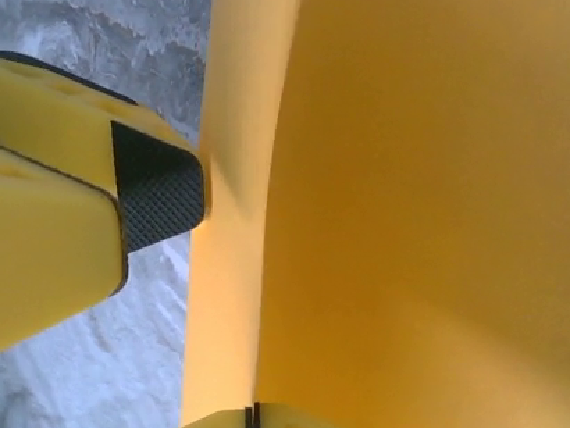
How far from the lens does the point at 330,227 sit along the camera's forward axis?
14.1 cm

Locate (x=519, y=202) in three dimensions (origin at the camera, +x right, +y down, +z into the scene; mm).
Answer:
(44, -2, 106)

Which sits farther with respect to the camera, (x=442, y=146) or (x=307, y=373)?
(x=307, y=373)

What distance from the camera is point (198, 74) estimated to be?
0.185m

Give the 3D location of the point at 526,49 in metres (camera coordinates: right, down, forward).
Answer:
(0.044, -0.030, 0.103)

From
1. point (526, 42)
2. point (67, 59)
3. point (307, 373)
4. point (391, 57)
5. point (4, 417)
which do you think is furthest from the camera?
point (4, 417)

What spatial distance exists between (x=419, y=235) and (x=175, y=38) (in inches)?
4.77

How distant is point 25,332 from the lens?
72mm

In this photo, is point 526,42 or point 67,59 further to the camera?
point 67,59

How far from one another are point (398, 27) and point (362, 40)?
10 mm

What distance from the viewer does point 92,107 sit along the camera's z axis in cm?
11.5

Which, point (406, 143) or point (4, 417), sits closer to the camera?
point (406, 143)

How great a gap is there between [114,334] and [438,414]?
6.70 inches

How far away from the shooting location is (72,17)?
26.5cm

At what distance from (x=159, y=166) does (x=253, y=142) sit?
55 mm

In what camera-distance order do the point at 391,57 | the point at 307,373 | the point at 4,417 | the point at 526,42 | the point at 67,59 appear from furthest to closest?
1. the point at 4,417
2. the point at 67,59
3. the point at 307,373
4. the point at 391,57
5. the point at 526,42

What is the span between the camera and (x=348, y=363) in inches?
5.47

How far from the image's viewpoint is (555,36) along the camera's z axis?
0.100 m

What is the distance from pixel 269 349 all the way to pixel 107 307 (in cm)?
12.1

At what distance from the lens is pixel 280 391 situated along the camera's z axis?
0.523ft

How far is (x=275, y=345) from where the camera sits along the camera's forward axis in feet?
0.522

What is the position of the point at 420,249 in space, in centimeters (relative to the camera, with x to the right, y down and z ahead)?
(3.0, 0.8, 12.2)
